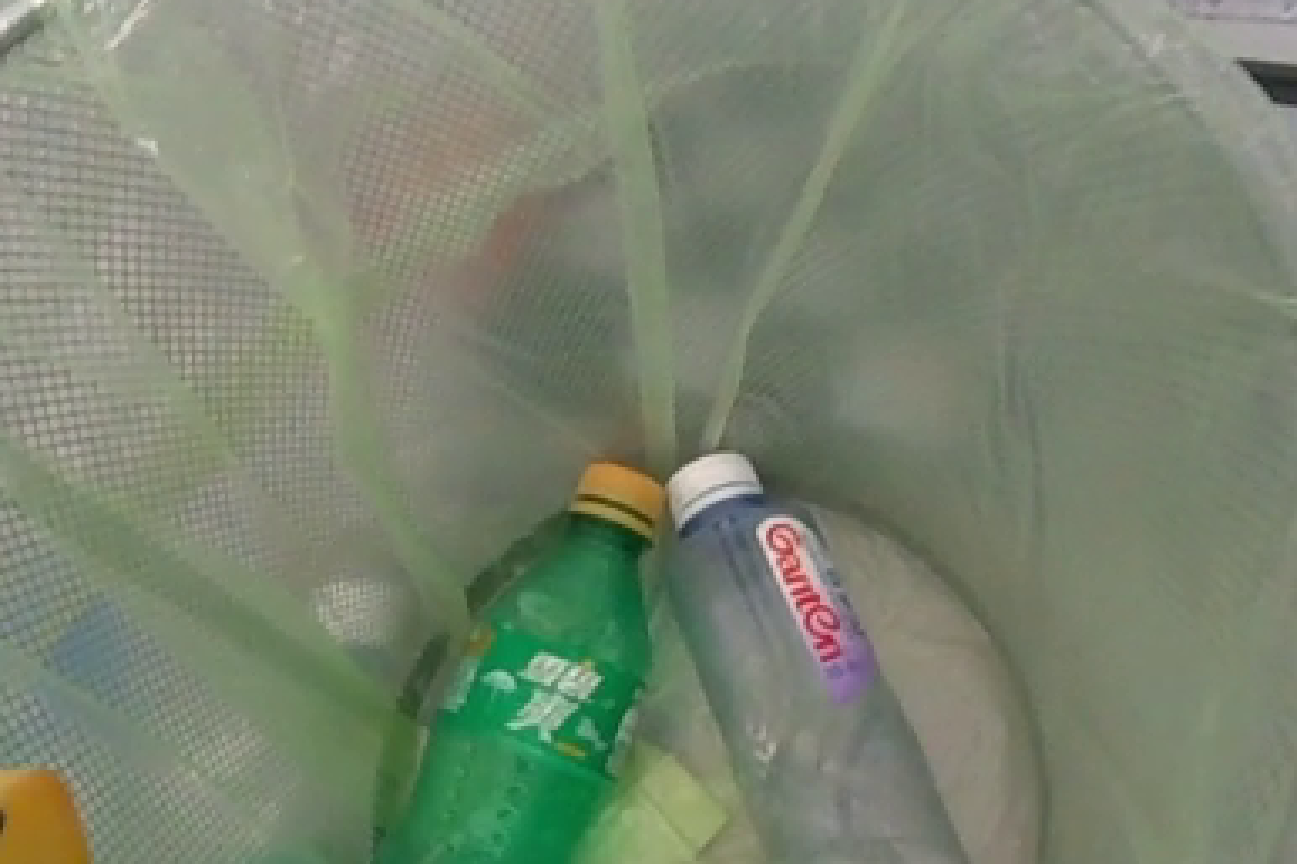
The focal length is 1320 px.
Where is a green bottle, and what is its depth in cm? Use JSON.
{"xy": [519, 748], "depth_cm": 38.7}
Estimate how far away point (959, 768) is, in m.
0.413
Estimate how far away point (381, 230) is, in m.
0.321
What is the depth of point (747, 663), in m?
0.399
